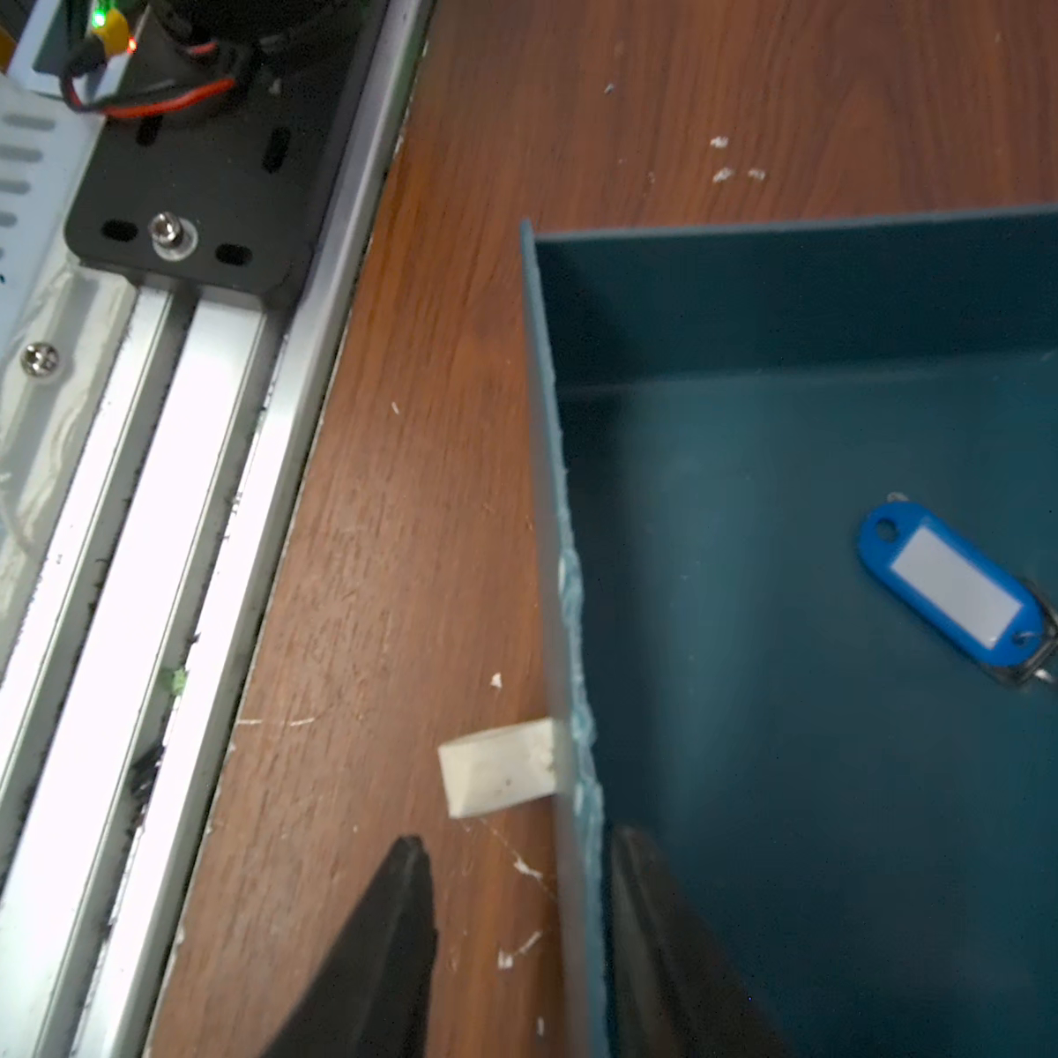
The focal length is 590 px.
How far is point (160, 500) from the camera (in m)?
0.172
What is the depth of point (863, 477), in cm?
15.7
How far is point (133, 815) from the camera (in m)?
0.157
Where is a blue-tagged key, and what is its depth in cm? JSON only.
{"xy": [993, 614], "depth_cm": 14.3}
